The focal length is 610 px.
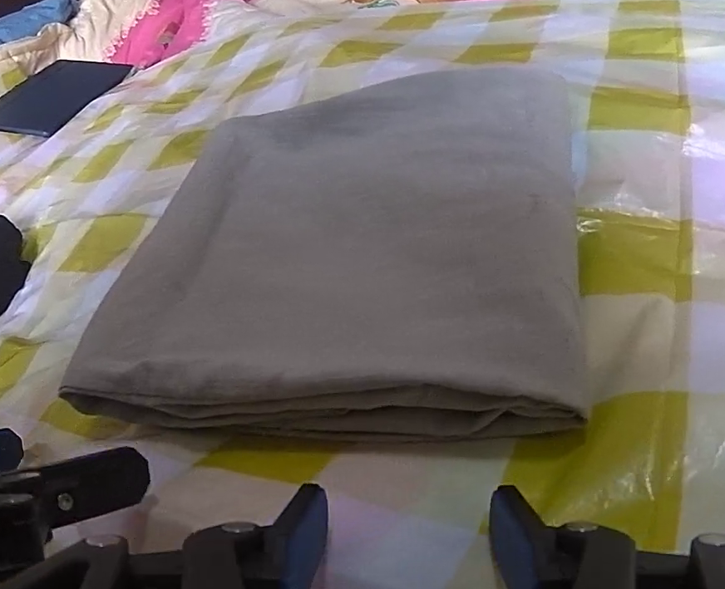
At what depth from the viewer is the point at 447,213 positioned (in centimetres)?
25.1

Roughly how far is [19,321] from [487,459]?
1.102 ft

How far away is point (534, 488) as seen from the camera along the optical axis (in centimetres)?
16.6

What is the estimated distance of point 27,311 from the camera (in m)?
0.377

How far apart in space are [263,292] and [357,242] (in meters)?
0.043

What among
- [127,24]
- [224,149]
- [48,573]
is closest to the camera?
[48,573]

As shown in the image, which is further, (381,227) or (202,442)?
(381,227)

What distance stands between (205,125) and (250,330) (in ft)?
1.048

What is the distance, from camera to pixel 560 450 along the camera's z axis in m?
0.173

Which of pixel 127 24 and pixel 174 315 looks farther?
pixel 127 24

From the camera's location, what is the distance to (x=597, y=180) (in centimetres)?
26.9

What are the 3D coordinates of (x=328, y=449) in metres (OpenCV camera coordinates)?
(-0.011, 0.051, 0.200)

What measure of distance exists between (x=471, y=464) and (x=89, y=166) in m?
0.480

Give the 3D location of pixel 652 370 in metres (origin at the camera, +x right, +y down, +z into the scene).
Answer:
(0.095, 0.024, 0.187)

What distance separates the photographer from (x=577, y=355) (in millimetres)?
179

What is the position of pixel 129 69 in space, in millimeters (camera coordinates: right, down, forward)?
(-361, -352, 865)

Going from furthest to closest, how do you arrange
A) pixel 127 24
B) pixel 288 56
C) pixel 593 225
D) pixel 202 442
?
pixel 127 24, pixel 288 56, pixel 593 225, pixel 202 442

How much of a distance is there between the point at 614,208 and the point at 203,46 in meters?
0.626

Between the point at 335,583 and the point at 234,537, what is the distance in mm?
82

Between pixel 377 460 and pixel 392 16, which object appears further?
pixel 392 16

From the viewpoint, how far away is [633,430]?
170mm

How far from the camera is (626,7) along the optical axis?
1.505ft

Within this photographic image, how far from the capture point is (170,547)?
18.5 cm
